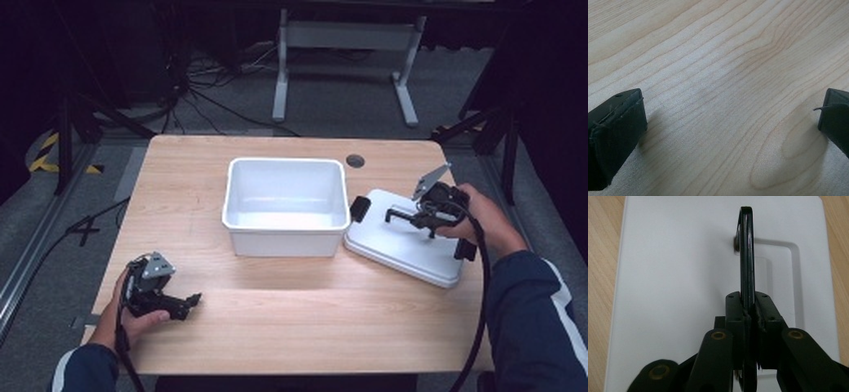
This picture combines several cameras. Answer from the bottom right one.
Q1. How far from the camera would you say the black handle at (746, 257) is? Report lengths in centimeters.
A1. 9.1 cm.

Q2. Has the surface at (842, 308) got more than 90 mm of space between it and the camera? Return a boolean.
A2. True

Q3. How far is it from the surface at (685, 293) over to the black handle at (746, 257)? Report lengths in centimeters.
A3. 10.0 cm.

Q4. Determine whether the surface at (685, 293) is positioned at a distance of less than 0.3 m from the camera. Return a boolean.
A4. True

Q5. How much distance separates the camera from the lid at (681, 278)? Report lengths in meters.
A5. 0.178 m.

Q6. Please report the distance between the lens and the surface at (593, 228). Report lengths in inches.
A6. 6.7 in.

